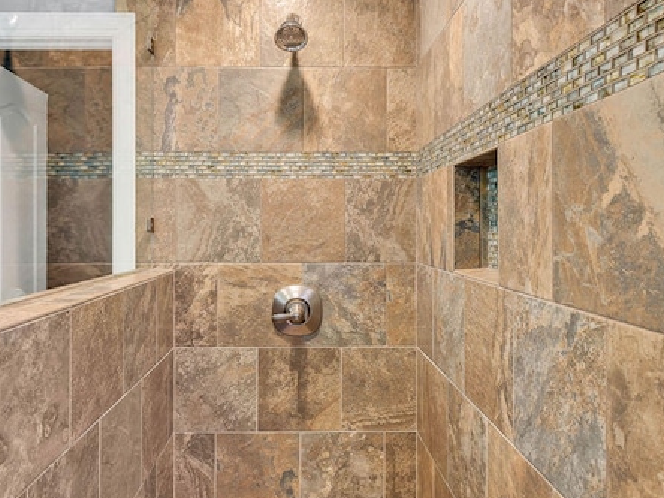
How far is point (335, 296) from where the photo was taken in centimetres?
188

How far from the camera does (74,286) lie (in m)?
1.23

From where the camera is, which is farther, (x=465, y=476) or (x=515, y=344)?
(x=465, y=476)

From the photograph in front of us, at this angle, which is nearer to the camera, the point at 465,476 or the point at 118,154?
the point at 465,476

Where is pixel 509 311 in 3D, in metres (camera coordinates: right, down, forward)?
(0.37, 0.13, 1.03)

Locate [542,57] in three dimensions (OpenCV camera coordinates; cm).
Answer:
(39, -35, 89)

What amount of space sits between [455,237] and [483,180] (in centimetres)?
19

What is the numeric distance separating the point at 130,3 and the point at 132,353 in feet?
4.15

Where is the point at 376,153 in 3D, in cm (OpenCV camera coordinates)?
(17, -38, 188)

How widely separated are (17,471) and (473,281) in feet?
3.47

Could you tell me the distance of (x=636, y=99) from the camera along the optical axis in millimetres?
633

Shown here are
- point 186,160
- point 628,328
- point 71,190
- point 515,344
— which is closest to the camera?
point 628,328

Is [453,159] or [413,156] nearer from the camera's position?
[453,159]

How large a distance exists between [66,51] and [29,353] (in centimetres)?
102

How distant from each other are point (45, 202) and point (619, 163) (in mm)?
1390

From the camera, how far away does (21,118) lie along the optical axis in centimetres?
122

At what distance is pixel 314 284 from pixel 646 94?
1.38 metres

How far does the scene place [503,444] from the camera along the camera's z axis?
1.05 meters

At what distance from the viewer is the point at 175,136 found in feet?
6.02

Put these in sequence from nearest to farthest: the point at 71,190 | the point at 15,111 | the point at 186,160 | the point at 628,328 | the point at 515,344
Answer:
the point at 628,328 < the point at 515,344 < the point at 15,111 < the point at 71,190 < the point at 186,160

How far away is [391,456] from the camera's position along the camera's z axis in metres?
1.89

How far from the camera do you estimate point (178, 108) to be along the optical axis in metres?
1.83

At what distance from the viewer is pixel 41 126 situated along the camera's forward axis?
4.25 feet
